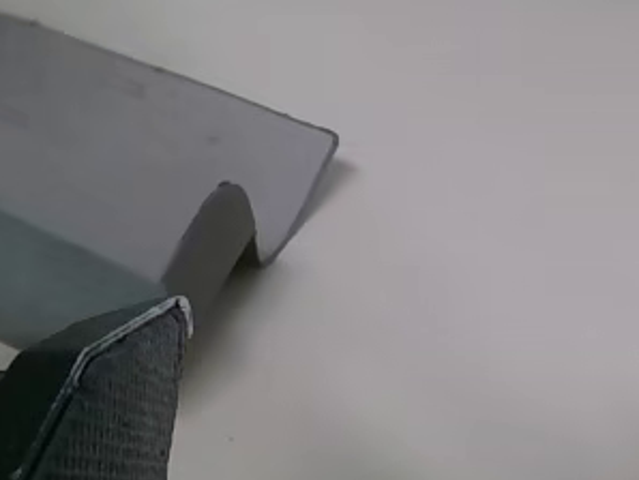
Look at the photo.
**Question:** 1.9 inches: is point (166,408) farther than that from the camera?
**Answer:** Yep.

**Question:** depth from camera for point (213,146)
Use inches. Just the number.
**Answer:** 11.1

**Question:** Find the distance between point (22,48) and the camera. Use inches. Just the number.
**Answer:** 12.3

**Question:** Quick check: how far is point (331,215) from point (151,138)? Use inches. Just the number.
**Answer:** 2.5

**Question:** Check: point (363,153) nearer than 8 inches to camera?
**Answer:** Nope.

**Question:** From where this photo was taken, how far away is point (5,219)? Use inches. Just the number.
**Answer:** 8.4

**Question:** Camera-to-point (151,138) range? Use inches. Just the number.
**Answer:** 11.2

